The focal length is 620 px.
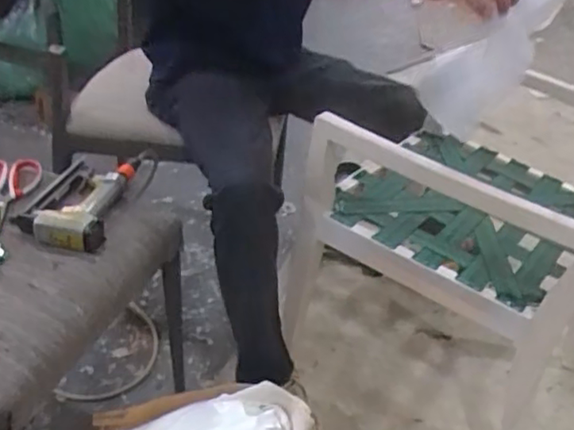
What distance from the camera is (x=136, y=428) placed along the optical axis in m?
0.937

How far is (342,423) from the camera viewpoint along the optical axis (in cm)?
125.1

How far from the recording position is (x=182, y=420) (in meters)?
0.942

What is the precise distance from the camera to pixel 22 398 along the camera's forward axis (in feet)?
2.361

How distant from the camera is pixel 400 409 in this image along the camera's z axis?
131.2cm

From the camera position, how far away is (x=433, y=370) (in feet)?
4.580

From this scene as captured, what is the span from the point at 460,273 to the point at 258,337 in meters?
0.384

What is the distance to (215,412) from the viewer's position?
95.3 cm

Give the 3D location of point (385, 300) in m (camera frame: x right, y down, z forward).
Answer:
(0.249, 0.216, 1.561)

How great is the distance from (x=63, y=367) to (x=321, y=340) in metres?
0.753

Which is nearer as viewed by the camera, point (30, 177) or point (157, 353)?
point (30, 177)

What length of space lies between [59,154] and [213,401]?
695 millimetres

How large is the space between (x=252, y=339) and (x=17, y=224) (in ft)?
1.468

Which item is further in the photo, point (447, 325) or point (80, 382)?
point (447, 325)

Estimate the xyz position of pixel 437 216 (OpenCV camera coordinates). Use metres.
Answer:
(0.274, 0.004, 1.117)

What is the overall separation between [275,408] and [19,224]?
478 millimetres

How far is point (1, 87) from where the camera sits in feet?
7.238

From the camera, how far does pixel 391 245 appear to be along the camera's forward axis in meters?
1.042

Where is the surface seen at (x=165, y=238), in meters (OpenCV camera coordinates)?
(-0.197, 0.038, 1.013)

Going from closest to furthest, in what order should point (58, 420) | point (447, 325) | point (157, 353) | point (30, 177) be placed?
1. point (30, 177)
2. point (58, 420)
3. point (157, 353)
4. point (447, 325)

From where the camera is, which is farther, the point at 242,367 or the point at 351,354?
the point at 351,354

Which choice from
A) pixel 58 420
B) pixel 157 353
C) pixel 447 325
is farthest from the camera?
pixel 447 325

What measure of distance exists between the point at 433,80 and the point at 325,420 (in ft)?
2.286
